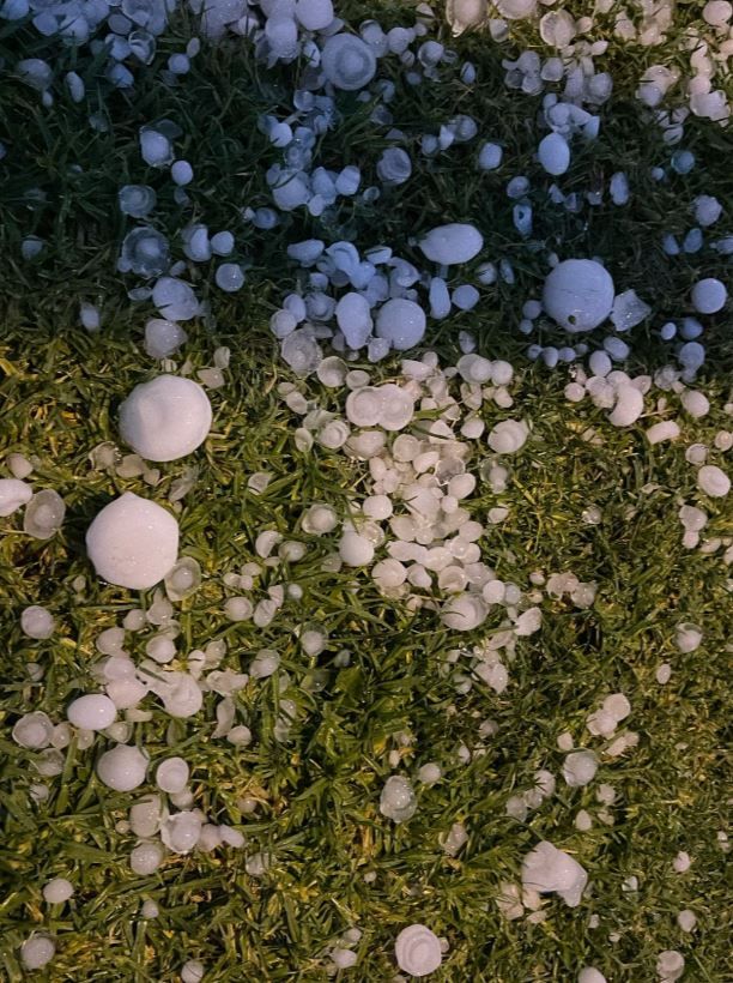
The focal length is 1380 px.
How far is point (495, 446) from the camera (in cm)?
63.7
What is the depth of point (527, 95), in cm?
65.3
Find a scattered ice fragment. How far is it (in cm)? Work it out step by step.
Position in the image: (133, 542)
Opposite edges: (129, 492), (135, 589)
Apparent size = √((135 − 129)² + (589 − 492)²) = 97 px
Real size ≈ 4.0 cm
Distance = focal length × real size / apparent size = 1380 × 4.0 / 97 = 56.9 cm
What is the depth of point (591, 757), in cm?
64.0
